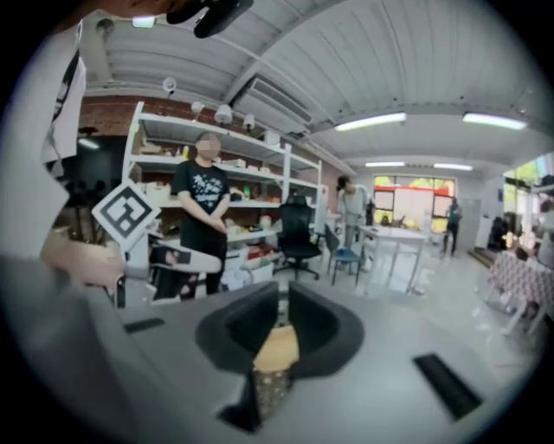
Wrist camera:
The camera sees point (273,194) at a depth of 2.62 meters.
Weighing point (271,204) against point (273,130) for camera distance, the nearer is point (271,204).
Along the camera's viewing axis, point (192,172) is 0.85 meters out.
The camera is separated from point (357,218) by 1.92 meters.
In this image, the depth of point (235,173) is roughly 1.59 meters.
